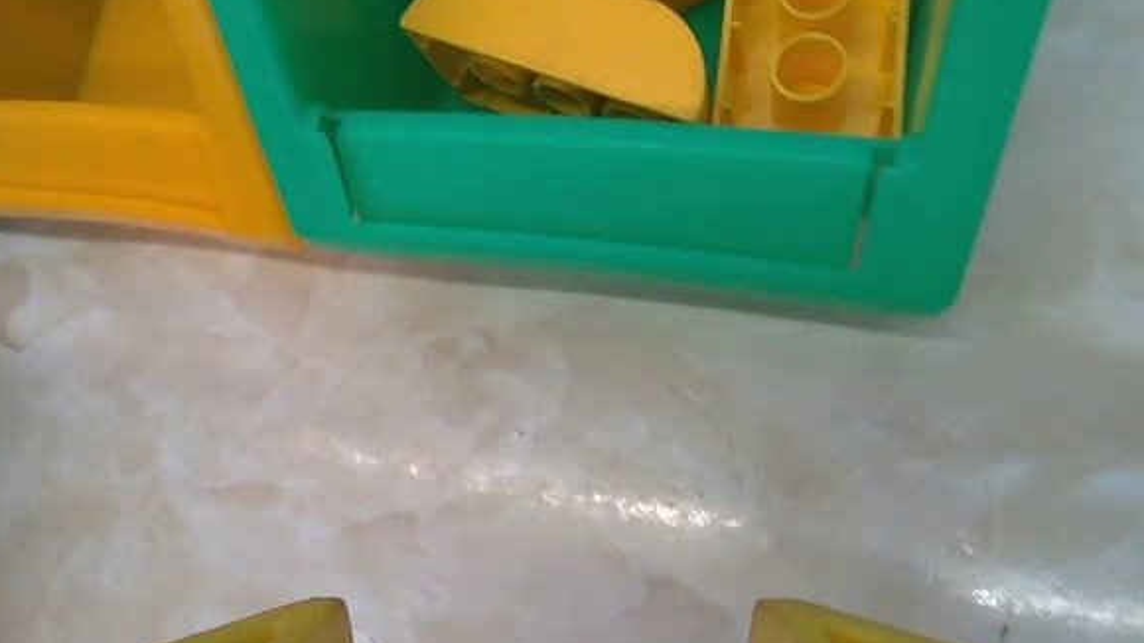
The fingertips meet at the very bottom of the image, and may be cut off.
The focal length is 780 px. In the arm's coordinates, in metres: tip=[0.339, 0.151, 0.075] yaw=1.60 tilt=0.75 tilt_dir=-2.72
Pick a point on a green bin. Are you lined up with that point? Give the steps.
Green bin: pixel (586, 190)
Where the gripper would land, going straight down: (658, 596)
Offset right in the picture ≈ -0.001 m
Offset up in the picture ≈ 0.068 m
Picture right, in the arm's axes = (cos(yaw), sin(yaw)) = (cos(1.60), sin(1.60)) = (-0.029, 1.000)
Picture up, in the arm's axes = (-sin(yaw), cos(yaw)) = (-1.000, -0.029)
Move = offset right × picture right + offset up × picture up = -0.001 × (-0.029, 1.000) + 0.068 × (-1.000, -0.029) = (-0.068, -0.003) m
New position = tip + move = (0.339, 0.151) + (-0.068, -0.003) = (0.271, 0.148) m
Length of the move = √((-0.068)² + (-0.003)²) = 0.068 m
Lined up (within 0.02 m)? 0.068 ≥ 0.02, so no
